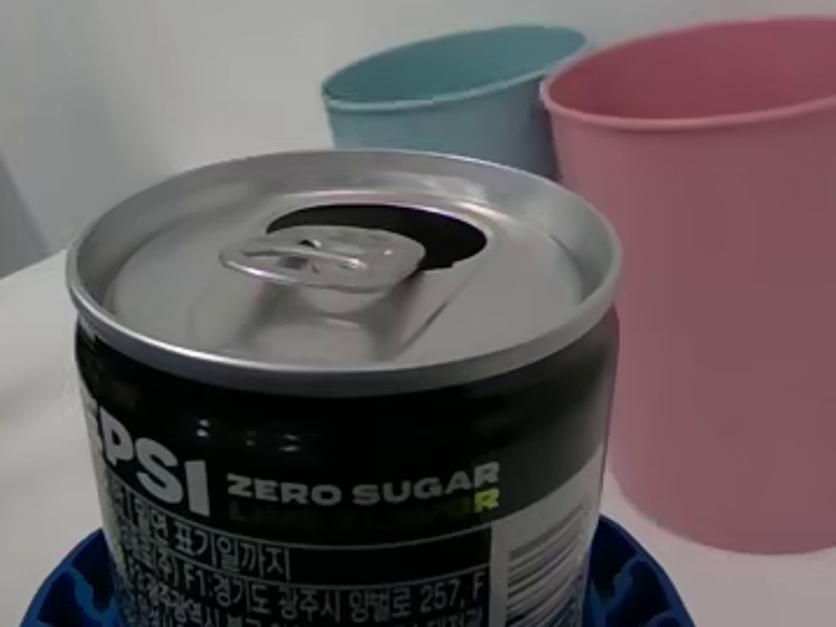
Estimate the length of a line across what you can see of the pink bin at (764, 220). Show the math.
Real size: about 27.0 cm
Edge pixels: (730, 24), (730, 546)
Size in pixels = 546 - 24 = 522 px
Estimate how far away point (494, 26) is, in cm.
64.0
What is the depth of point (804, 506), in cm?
42.3
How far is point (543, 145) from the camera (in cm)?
48.8
